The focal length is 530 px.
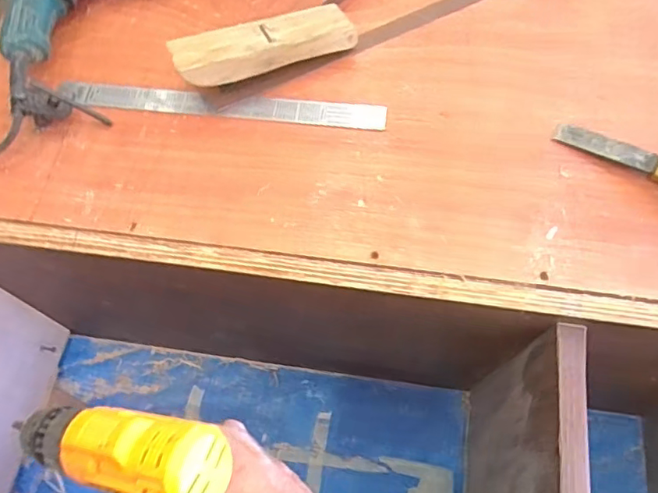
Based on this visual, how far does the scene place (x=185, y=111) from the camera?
51.8 centimetres

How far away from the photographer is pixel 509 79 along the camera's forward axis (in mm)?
523

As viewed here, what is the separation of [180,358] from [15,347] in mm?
205

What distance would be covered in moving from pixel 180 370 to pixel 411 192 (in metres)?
0.45

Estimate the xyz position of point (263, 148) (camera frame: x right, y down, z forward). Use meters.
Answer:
(-0.062, -0.093, 0.500)

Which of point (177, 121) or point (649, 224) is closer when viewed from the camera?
point (649, 224)

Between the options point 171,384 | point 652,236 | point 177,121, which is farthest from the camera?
point 171,384

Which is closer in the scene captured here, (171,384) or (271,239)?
(271,239)

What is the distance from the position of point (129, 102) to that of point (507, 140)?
14.45 inches

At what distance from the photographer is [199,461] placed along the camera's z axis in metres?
0.31

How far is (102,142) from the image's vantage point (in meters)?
0.50

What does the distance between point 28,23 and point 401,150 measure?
0.38 metres

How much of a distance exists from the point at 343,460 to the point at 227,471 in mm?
410

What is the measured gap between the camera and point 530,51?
539 millimetres

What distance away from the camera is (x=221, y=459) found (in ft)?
1.05

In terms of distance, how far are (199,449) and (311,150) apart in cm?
28.8

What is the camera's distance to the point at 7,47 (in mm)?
491

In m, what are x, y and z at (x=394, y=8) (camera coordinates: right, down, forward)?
(0.071, -0.257, 0.572)

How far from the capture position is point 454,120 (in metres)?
0.51

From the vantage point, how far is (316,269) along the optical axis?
44.8 cm

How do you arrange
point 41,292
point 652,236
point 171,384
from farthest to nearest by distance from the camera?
point 171,384, point 41,292, point 652,236

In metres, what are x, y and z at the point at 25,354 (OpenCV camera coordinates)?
(-0.371, 0.132, 0.646)

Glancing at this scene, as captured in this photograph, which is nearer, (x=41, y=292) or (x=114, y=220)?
(x=114, y=220)
